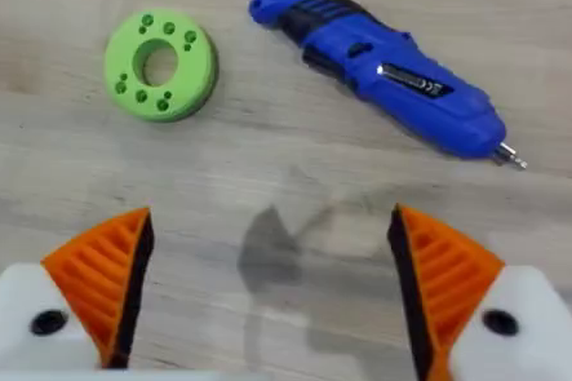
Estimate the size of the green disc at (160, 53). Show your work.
Physical span ≈ 8.8 cm
Edge pixels: (160, 9), (160, 120)
Apparent span = 120 - 9 = 111 px
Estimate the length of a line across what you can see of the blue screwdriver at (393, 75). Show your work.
Physical span ≈ 4.9 cm
Edge pixels: (376, 103), (415, 43)
Apparent span = sqrt((415 - 376)^2 + (103 - 43)^2) = 72 px
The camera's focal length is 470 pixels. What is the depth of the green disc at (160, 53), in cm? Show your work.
Depth = focal length * physical span / apparent span = 470 * 8.8 / 111 = 37.3 cm
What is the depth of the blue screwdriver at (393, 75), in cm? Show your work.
Depth = focal length * physical span / apparent span = 470 * 4.9 / 72 = 32.0 cm
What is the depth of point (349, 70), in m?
0.332
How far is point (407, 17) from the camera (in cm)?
36.3
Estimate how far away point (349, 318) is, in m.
0.364
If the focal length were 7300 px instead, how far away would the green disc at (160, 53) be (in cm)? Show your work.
Depth = focal length * physical span / apparent span = 7300 * 8.8 / 111 = 578.7 cm
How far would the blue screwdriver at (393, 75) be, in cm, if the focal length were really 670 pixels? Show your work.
Depth = focal length * physical span / apparent span = 670 * 4.9 / 72 = 45.6 cm
